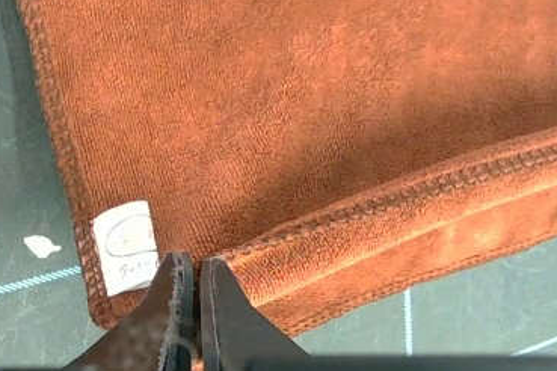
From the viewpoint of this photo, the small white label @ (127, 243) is 20 cm away.
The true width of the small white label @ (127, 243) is 2 cm.
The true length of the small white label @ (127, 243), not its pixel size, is 3 cm.
